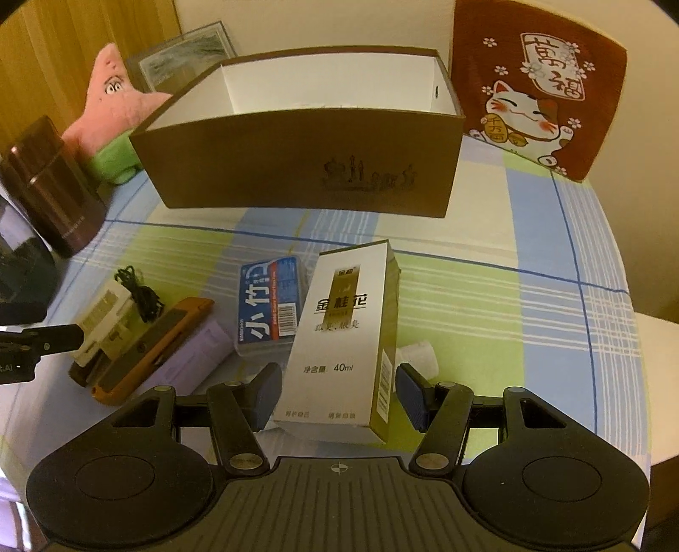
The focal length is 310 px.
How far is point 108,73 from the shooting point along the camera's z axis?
0.316m

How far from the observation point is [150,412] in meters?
0.076

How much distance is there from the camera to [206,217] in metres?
0.341

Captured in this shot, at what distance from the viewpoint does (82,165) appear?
0.337 m

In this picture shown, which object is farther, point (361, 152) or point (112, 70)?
point (112, 70)

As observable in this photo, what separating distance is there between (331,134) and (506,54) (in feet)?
0.884

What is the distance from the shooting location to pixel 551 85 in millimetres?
261

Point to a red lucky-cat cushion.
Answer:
[538, 93]

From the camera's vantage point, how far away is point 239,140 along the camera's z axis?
25.9 cm

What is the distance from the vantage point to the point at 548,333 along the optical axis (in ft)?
0.761

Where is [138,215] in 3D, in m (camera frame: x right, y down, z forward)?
(-0.274, -0.105, 0.361)

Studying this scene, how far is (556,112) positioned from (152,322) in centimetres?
52.2

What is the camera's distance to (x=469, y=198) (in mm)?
325

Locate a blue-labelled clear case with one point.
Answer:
[272,305]

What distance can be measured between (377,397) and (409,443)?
0.067 metres

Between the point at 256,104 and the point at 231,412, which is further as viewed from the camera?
the point at 256,104

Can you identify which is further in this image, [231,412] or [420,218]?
[420,218]

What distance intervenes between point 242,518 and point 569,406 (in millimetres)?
259

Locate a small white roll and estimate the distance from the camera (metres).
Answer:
(417,354), 0.229 metres

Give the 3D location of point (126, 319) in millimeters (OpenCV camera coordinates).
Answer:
(-212, 26, 264)
